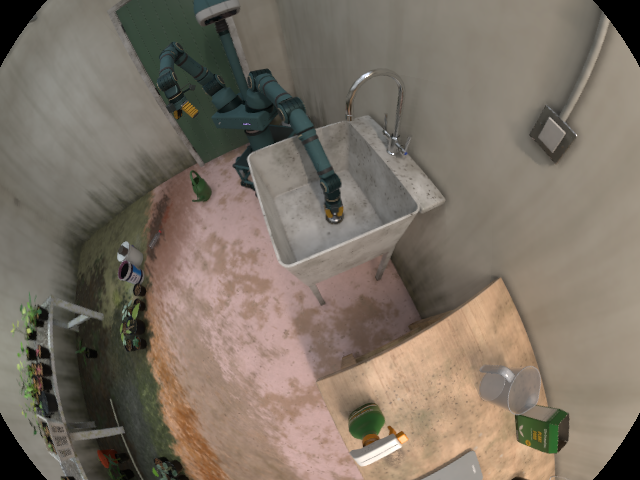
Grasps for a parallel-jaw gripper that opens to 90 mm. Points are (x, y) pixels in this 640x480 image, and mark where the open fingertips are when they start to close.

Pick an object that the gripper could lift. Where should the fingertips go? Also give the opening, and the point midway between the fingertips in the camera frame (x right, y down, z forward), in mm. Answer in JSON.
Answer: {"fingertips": [[350, 439], [367, 467]], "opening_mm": 72, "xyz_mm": [65, 356, 236]}

